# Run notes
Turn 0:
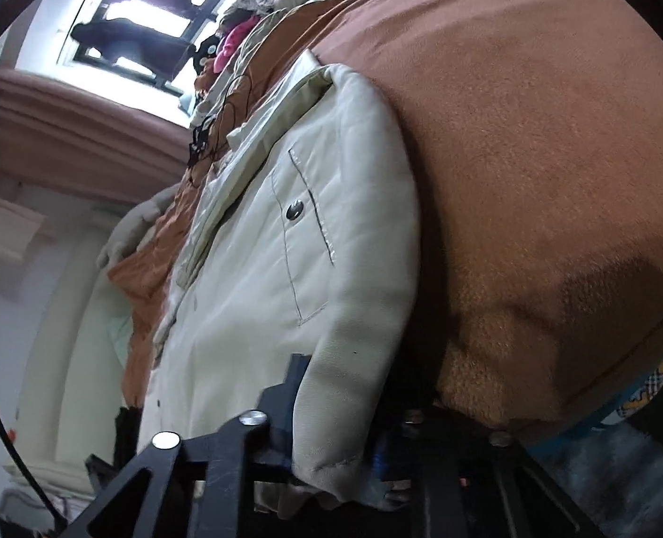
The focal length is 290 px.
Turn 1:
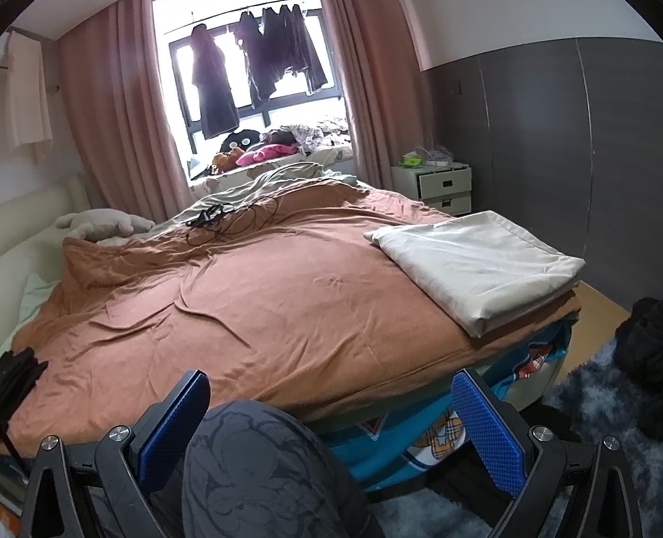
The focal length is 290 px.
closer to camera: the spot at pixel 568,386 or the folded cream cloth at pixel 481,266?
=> the folded cream cloth at pixel 481,266
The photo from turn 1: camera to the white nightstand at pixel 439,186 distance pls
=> about 1.673 m
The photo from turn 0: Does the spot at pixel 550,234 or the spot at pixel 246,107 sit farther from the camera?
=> the spot at pixel 246,107
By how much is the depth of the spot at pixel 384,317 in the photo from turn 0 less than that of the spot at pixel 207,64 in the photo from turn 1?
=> 1.686 m
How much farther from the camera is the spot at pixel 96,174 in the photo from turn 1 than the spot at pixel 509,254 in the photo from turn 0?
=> 1.399 m
